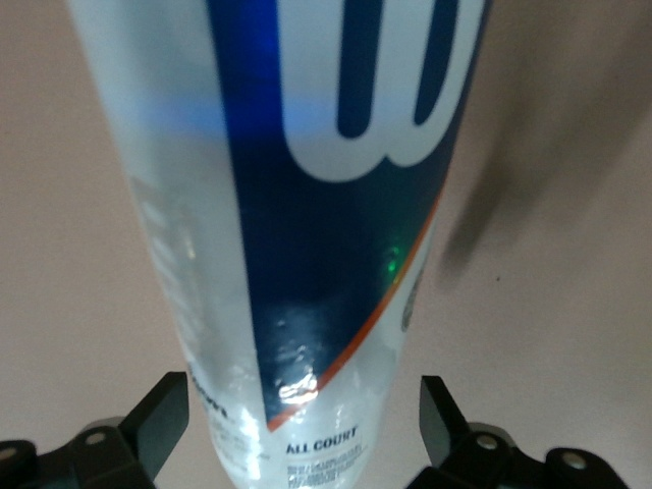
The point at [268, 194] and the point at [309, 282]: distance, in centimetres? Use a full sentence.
The real-world distance between the point at [268, 194] and the point at [309, 282] is approximately 2.0 cm.
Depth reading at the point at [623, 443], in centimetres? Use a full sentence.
The camera is separated from the point at [623, 443] by 24.2 cm.
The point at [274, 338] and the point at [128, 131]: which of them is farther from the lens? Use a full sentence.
Of the point at [274, 338] and the point at [128, 131], the more remote from the camera is the point at [274, 338].
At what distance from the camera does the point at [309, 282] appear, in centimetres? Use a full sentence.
The depth of the point at [309, 282] is 7.2 cm.
